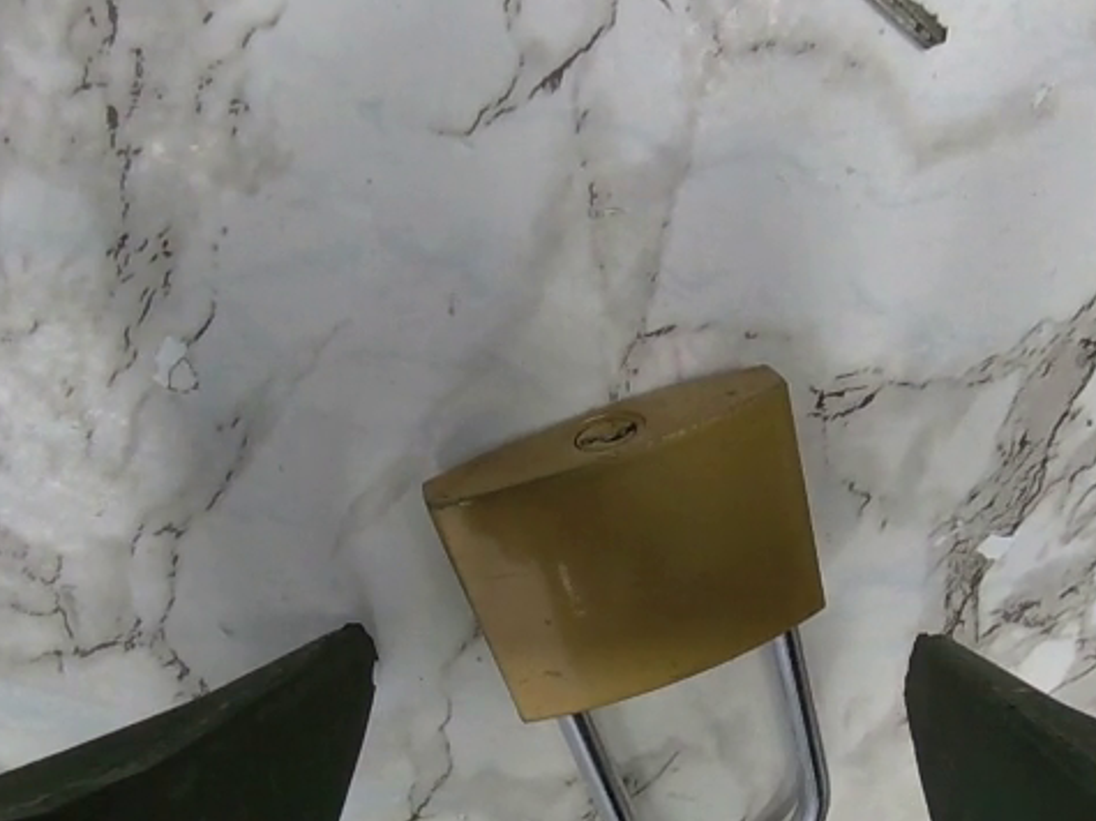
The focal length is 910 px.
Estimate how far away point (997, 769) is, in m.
0.109
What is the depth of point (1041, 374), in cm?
16.5
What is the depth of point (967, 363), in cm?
15.9
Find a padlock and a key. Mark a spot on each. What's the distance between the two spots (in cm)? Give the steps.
Padlock: pixel (631, 547), depth ≈ 13.5 cm
Key: pixel (917, 21), depth ≈ 12.9 cm
Difference across the image ≈ 8.6 cm
Depth difference = 13.5 - 12.9 = 0.6 cm
Distance = sqrt(difference across the image^2 + depth difference^2) = sqrt(8.6^2 + 0.6^2) = 8.6 cm
